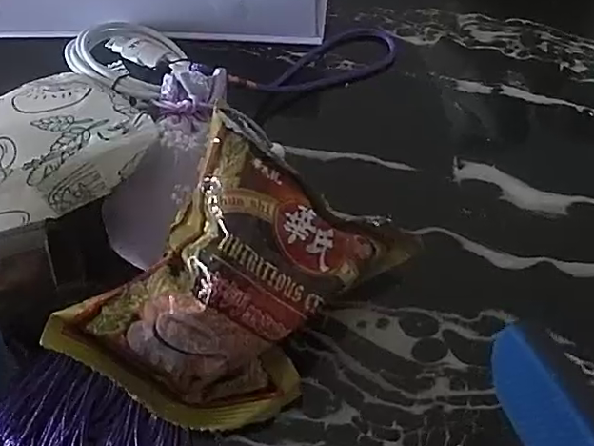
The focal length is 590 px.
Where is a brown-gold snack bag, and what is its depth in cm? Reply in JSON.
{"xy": [191, 334], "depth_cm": 15.5}
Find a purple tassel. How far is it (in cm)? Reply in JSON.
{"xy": [69, 425], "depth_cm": 17.6}
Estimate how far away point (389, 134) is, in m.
0.247
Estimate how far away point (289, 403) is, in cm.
18.4
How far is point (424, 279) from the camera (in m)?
0.206
